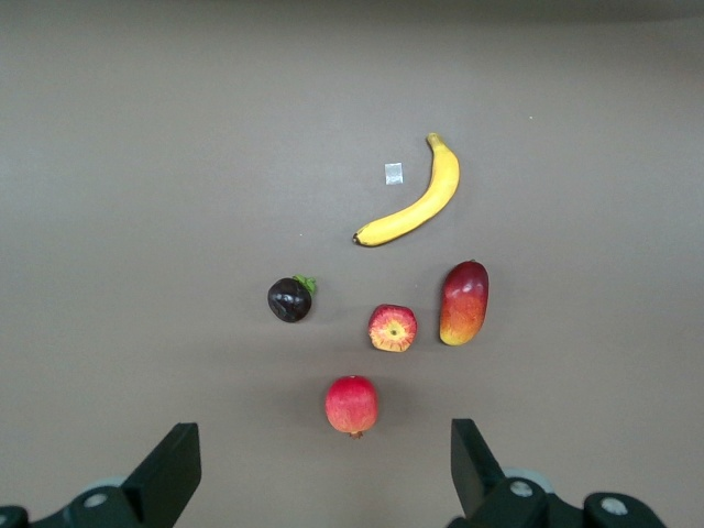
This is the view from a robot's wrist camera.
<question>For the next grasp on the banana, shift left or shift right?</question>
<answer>right</answer>
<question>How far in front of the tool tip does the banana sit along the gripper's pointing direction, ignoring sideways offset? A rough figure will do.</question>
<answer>433 millimeters</answer>
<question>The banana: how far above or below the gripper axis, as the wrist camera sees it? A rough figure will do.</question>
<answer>77 millimeters up</answer>
